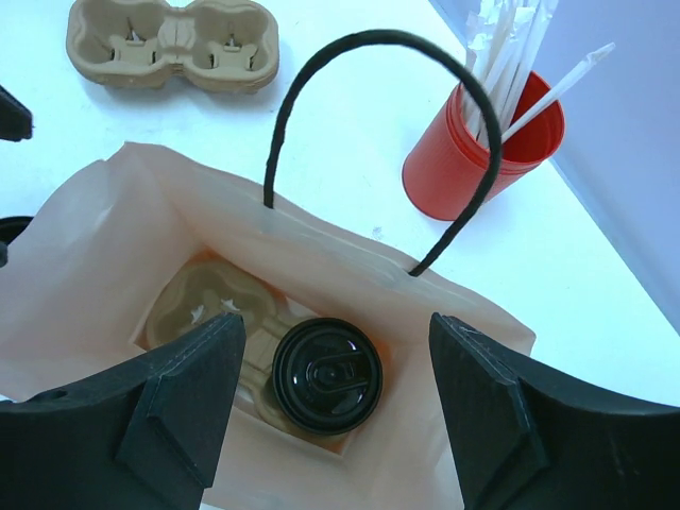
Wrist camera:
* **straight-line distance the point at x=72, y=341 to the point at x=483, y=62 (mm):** 361
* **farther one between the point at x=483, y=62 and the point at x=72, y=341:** point at x=483, y=62
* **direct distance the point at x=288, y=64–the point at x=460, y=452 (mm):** 508
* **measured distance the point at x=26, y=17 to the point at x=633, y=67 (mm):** 676
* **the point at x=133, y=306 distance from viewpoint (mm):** 304
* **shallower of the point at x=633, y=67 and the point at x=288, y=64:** point at x=633, y=67
